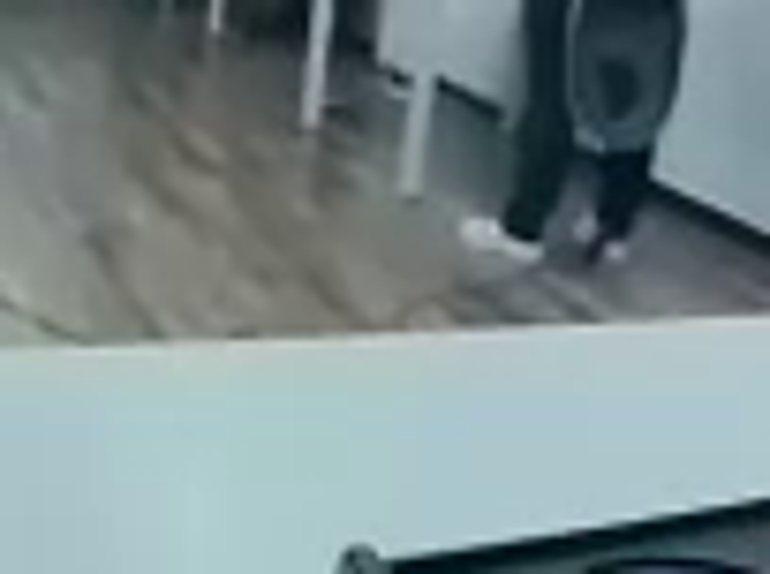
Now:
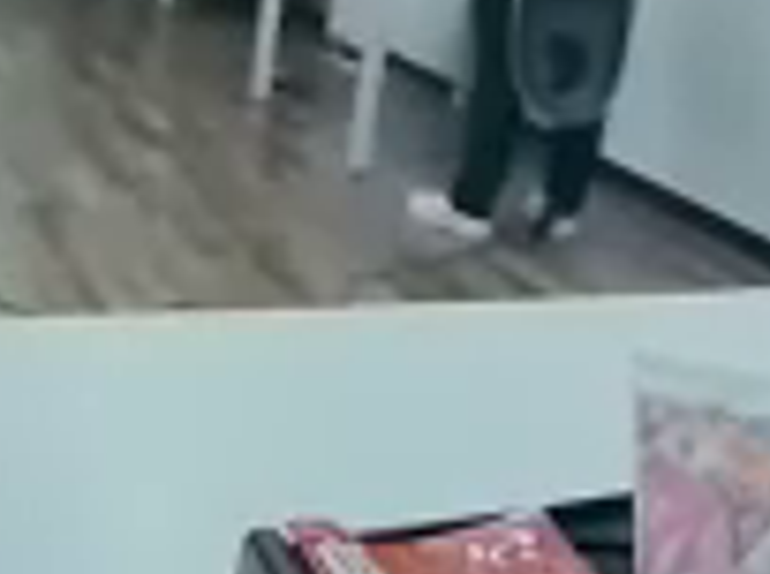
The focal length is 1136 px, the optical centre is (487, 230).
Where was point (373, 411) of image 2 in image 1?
[428, 437]
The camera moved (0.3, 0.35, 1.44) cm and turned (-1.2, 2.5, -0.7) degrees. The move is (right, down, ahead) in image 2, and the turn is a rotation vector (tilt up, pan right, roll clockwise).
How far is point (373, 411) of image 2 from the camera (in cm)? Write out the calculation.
Same point in image 1: (428, 437)
Lens distortion: small
With the camera's turn undone = (428, 437) rotated by (1.2, -2.5, 0.7) degrees = (376, 412)
Parallax in x = 376 - 373 = 3 px, too small to triangulate
Depth by eye ~ 45.1 cm
